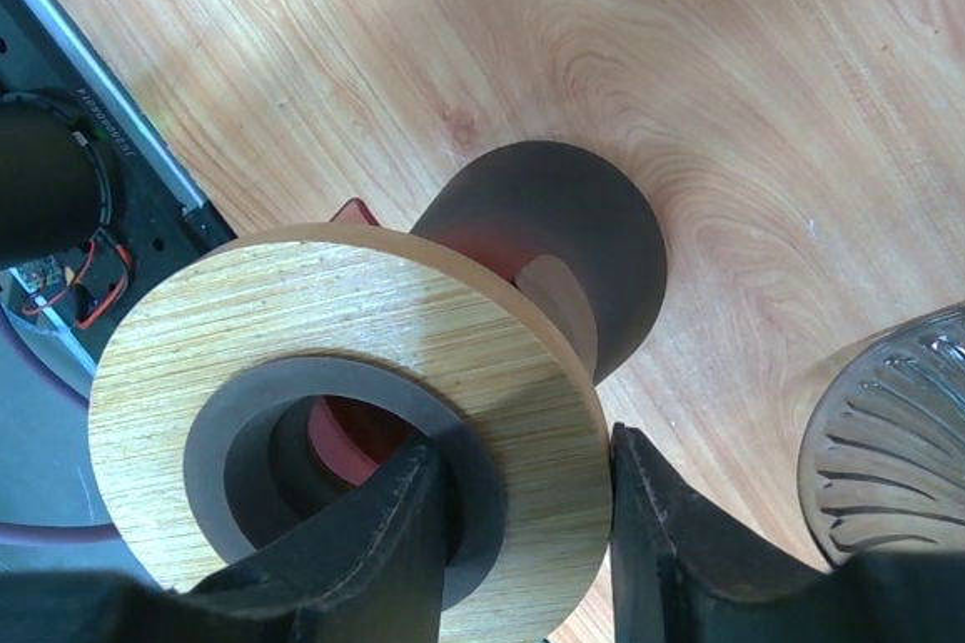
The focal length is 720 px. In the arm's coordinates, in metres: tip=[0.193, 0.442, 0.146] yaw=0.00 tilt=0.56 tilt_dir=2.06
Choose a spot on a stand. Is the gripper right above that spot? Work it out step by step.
Stand: at (244, 348)
Where the gripper would land: (498, 438)
Error right in the picture ≈ -0.033 m
Error up in the picture ≈ 0.028 m
Picture right, in the arm's axes = (cos(yaw), sin(yaw)) = (cos(0.00), sin(0.00)) = (1.000, 0.000)
Picture up, in the arm's axes = (-sin(yaw), cos(yaw)) = (0.000, 1.000)
Move = error right * picture right + error up * picture up = -0.033 * (1.000, 0.000) + 0.028 * (0.000, 1.000) = (-0.033, 0.028) m
Goal = tip + move = (0.193, 0.442) + (-0.033, 0.028) = (0.160, 0.470) m
Length of the move = sqrt((-0.033)^2 + 0.028^2) = 0.043 m
Lined up (within 0.02 m)? 0.043 >= 0.02, so no
